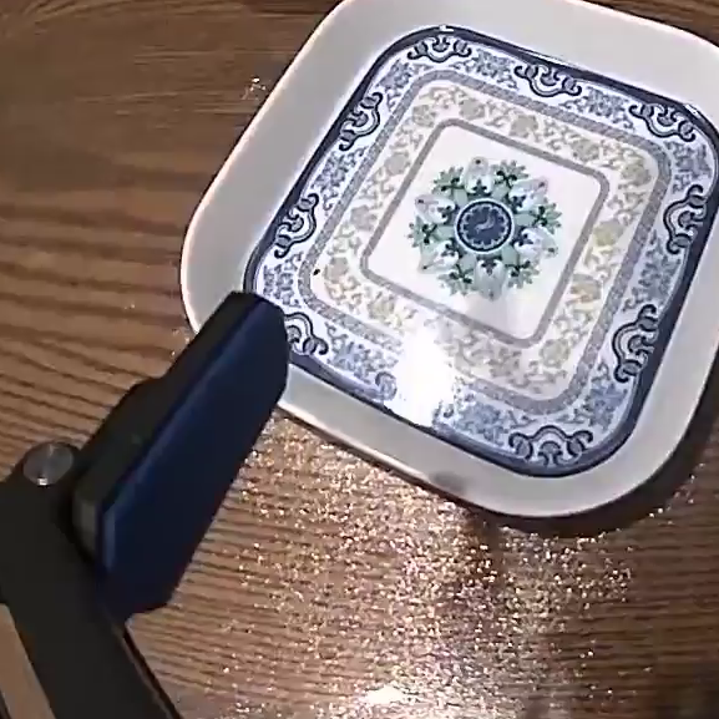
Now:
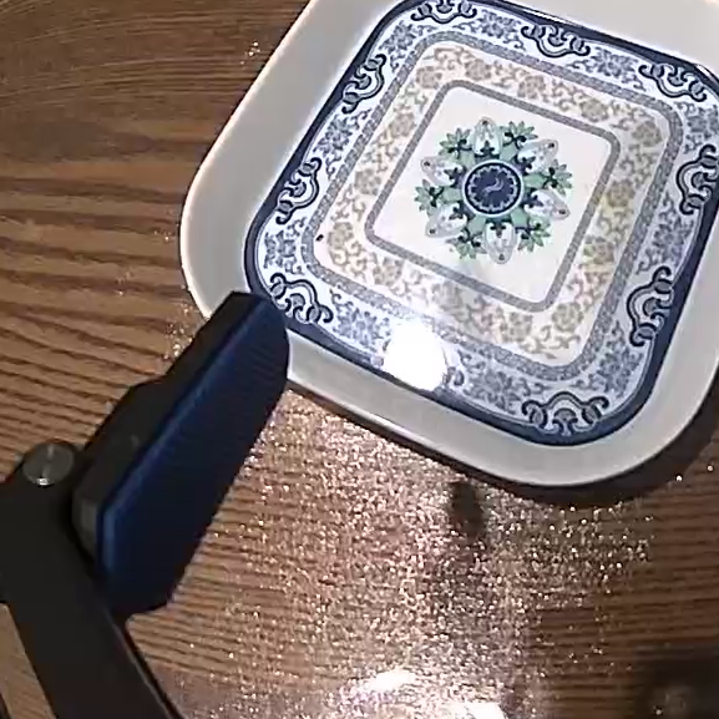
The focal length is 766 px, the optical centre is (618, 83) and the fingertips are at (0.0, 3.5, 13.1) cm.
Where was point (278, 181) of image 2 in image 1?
[276, 216]
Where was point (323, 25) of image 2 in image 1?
[321, 62]
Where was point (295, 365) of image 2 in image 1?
[291, 395]
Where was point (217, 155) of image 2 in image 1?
[218, 189]
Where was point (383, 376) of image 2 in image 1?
[375, 407]
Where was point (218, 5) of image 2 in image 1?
[221, 40]
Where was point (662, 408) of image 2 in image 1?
[644, 442]
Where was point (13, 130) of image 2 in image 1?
[20, 158]
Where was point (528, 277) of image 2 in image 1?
[517, 313]
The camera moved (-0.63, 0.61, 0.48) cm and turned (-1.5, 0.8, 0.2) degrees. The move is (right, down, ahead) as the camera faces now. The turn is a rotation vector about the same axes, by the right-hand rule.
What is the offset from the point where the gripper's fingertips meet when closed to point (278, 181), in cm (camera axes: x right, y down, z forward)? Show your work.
Same point in image 1: (276, 216)
Lens distortion: too large to triangulate
Estimated depth ~ 20.6 cm
Right of the camera ~ -9.9 cm
Down from the camera ~ 2.9 cm
From the fingertips = (right, down, depth) - fingertips = (-9.9, 2.9, 20.6) - (0.0, 3.5, 13.1) = (-9.9, -0.6, 7.5) cm
Between the fingers? no
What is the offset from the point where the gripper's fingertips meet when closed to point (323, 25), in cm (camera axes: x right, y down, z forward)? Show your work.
Same point in image 1: (321, 62)
Lens distortion: too large to triangulate
Estimated depth ~ 22.3 cm
Right of the camera ~ -9.1 cm
Down from the camera ~ -1.8 cm
From the fingertips = (right, down, depth) - fingertips = (-9.1, -1.8, 22.3) - (0.0, 3.5, 13.1) = (-9.1, -5.3, 9.2) cm
Between the fingers? no
